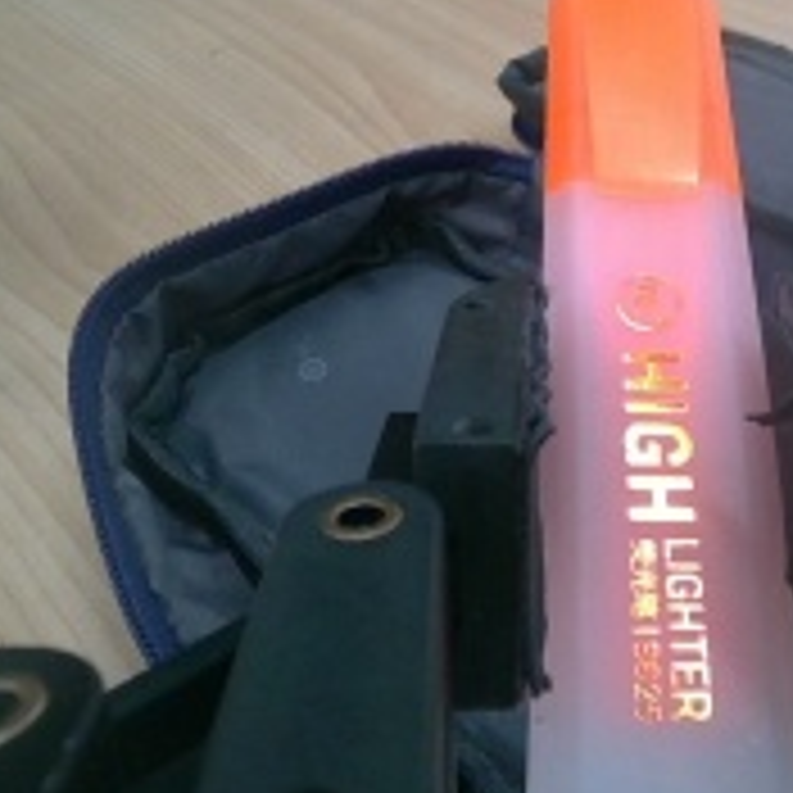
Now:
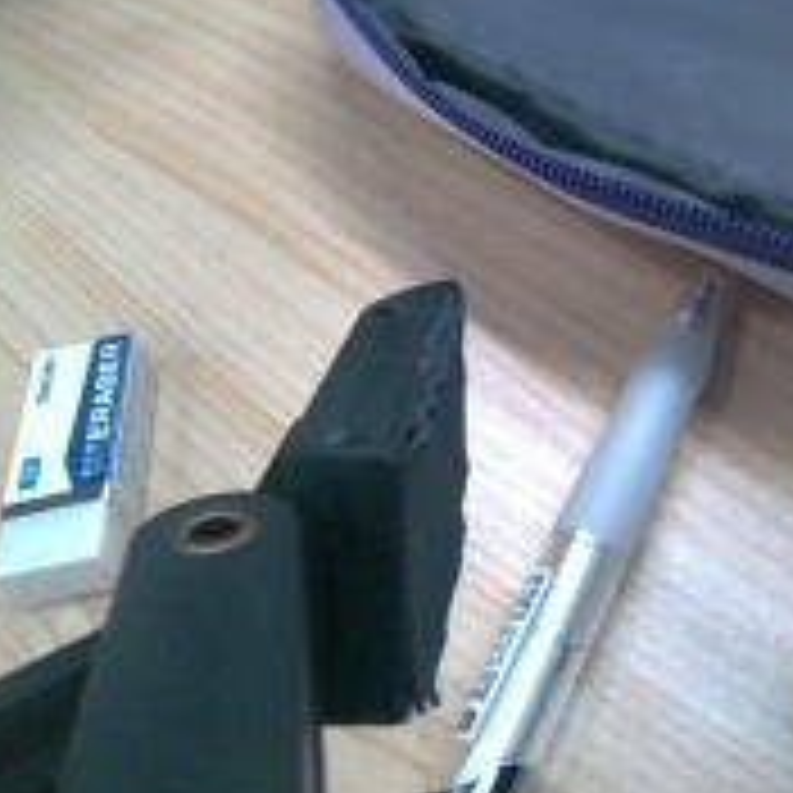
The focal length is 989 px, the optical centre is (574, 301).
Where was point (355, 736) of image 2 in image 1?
out of view
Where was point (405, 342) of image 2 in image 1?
on the gripper
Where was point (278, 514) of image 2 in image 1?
on the gripper
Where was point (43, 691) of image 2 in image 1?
on the gripper
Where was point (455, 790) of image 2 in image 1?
out of view
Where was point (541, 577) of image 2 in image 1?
out of view
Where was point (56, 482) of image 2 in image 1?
out of view
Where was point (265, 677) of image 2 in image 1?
on the gripper
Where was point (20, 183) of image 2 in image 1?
out of view
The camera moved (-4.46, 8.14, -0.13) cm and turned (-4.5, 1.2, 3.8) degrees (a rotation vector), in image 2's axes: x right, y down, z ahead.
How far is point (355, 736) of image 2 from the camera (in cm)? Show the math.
Match in image 1: out of view, so can't triangulate
Depth by eye ≈ 13.3 cm
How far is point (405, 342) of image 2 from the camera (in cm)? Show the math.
Match in image 1: it moves with the camera, so can't triangulate
Depth by eye ≈ 8.9 cm
